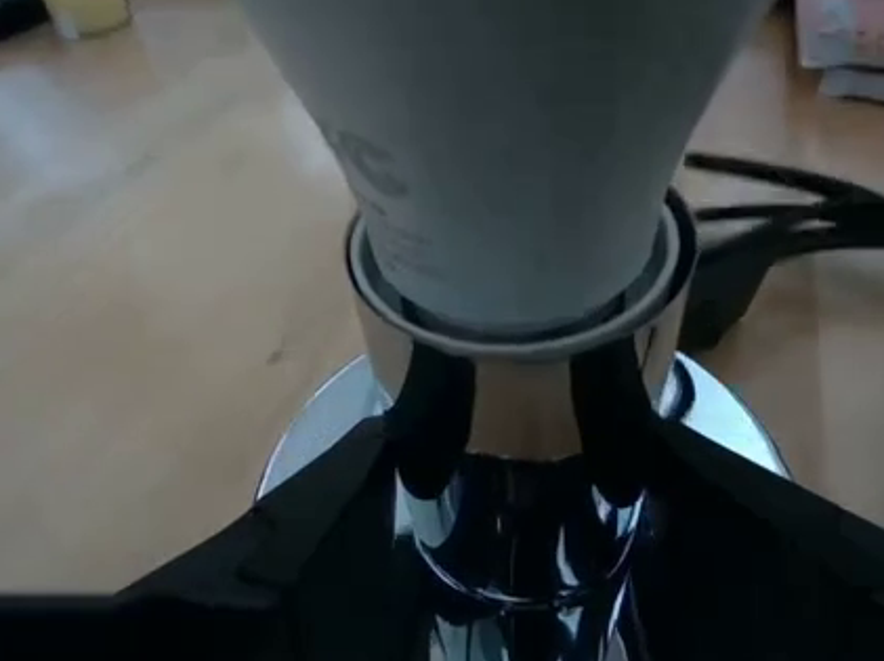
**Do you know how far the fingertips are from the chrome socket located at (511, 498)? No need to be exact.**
2 centimeters

